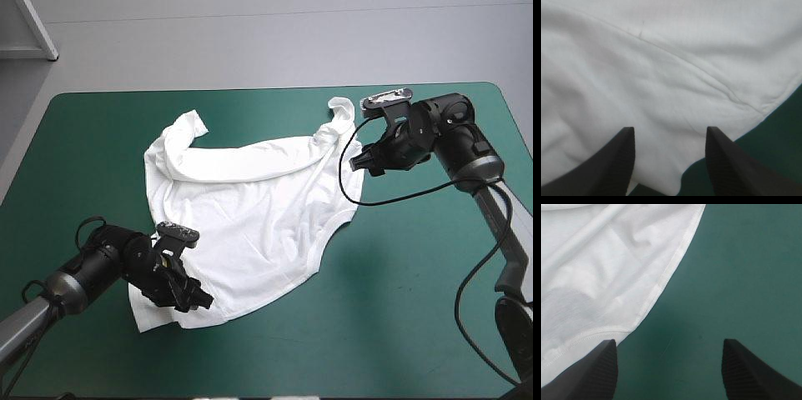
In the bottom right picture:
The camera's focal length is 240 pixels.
Question: Calculate the gripper-frame translation, excluding approach, that aligns the gripper with the T-shirt @ x=583, y=261. Measure in mm. Format: JSON Use signs: + is right and up.
Answer: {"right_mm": -96, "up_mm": 10}

Question: If the hand keeps moving straight where it points, how far until the fingertips are level with the T-shirt @ x=583, y=261 in mm? Format: JSON
Answer: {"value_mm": 167}

